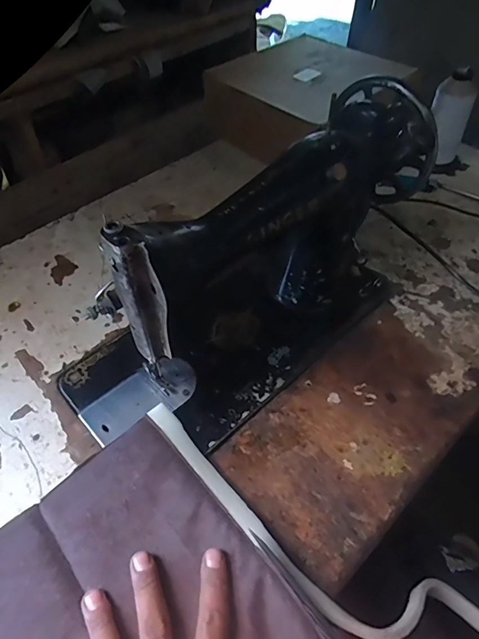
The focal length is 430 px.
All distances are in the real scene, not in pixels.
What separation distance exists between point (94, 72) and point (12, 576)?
654 mm

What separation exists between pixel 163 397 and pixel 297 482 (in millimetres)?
154

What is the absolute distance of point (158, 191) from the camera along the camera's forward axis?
0.670m

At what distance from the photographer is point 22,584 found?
324 mm

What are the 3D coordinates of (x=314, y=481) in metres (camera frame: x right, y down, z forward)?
(0.066, 0.144, 0.379)

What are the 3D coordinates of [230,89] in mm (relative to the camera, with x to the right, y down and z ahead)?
(-15, -366, 679)

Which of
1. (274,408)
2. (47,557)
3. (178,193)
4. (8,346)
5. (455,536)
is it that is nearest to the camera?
(47,557)

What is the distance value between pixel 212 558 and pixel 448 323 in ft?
1.174

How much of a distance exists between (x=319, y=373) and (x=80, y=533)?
26.6cm

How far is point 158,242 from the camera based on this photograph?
0.312 meters

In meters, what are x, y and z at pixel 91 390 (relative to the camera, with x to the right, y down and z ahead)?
(-0.153, 0.073, 0.442)

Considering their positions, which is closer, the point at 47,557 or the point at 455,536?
the point at 47,557

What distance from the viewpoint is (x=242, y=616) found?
302mm

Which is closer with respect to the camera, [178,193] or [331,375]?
[331,375]

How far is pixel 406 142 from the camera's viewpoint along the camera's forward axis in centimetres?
40.6

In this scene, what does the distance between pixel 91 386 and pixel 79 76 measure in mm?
478

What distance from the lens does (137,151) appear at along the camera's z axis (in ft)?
2.479

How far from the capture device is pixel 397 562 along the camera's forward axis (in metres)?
0.958

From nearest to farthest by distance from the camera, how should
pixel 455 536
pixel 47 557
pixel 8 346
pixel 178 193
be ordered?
pixel 47 557
pixel 8 346
pixel 178 193
pixel 455 536

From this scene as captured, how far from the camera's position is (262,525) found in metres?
0.344

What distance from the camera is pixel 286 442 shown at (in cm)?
40.3

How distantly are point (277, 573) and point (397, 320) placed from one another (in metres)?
0.303

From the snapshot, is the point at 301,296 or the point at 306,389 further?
the point at 301,296
